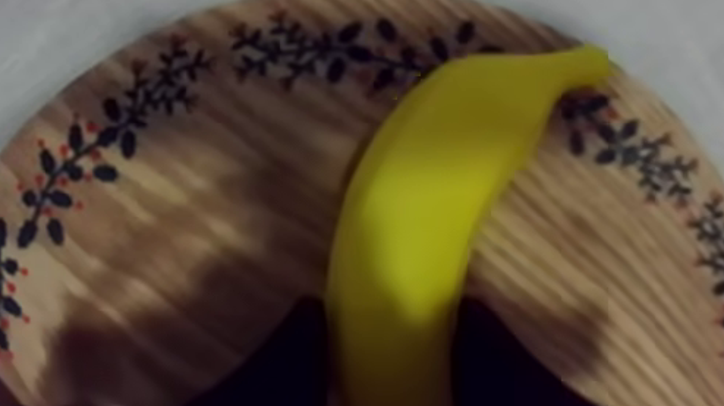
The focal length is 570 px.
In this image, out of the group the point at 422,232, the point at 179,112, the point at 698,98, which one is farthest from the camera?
the point at 698,98

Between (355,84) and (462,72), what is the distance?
0.03 m

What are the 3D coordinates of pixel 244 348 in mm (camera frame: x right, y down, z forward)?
(-33, 40, 154)

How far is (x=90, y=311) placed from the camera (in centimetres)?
14.8

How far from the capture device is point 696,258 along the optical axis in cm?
16.1

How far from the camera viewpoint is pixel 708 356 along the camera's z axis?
160 mm

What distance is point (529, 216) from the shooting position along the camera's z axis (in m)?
0.16

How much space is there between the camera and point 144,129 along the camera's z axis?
5.92 inches

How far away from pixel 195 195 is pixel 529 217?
9.5cm

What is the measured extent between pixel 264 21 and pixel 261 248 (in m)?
0.06

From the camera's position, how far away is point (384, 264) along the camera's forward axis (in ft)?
0.42

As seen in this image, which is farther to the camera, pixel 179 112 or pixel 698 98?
pixel 698 98

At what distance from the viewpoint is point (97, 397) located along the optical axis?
148 mm

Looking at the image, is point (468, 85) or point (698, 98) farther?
point (698, 98)

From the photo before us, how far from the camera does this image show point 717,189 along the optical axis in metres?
0.16

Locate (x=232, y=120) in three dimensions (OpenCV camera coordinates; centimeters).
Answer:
(-3.6, -2.3, 15.4)

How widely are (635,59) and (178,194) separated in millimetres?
150

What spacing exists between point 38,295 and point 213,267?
55 mm

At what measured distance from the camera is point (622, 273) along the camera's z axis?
162mm

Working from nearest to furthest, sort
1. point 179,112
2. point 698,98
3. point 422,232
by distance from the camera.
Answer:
1. point 422,232
2. point 179,112
3. point 698,98

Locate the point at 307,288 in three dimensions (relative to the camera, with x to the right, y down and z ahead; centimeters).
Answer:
(-1.5, 2.3, 15.7)
